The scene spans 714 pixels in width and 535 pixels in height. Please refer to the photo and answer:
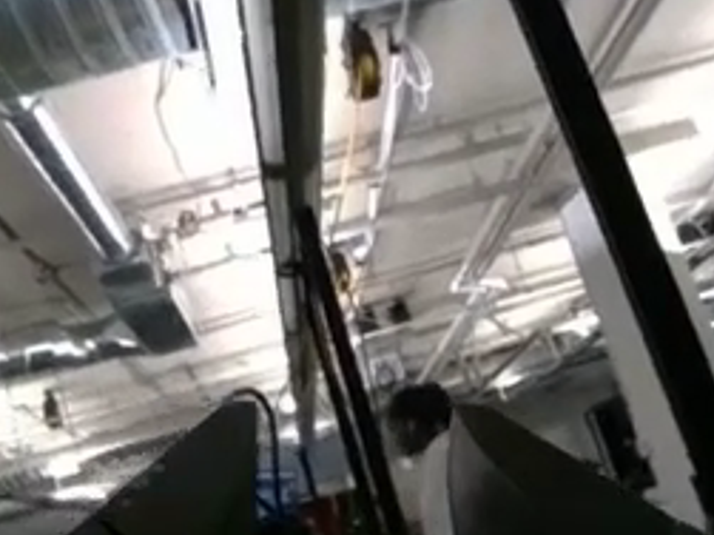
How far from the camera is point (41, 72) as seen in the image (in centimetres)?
266.7

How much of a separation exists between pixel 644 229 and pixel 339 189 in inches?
152.91

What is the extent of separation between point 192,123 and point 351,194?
3.838 ft

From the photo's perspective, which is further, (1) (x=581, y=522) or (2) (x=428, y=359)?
(2) (x=428, y=359)

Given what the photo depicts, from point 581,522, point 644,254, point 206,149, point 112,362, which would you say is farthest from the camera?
point 112,362

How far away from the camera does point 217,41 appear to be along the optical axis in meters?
2.993

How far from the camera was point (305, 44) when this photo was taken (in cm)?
235.9

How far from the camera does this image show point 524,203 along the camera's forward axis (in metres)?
5.294

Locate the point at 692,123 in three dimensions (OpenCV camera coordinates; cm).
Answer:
(182.8, -78.5, 522.2)

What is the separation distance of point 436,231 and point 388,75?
1.726 meters

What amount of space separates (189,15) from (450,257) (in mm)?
3427

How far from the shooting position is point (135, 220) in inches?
175.72

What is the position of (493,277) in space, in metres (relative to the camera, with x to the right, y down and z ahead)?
(0.820, 0.063, 5.721)

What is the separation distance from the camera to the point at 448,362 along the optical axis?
5.676 metres

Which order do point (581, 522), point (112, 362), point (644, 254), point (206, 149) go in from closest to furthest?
point (581, 522) < point (644, 254) < point (206, 149) < point (112, 362)

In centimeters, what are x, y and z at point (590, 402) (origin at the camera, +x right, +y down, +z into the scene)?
(133.7, 78.4, 543.4)

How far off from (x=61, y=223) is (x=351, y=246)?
1.657m

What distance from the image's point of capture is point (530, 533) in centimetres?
7.9

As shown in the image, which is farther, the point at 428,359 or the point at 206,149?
the point at 428,359

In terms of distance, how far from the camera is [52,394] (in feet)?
17.923

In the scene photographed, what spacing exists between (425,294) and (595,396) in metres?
1.171

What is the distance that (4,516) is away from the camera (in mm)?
5287
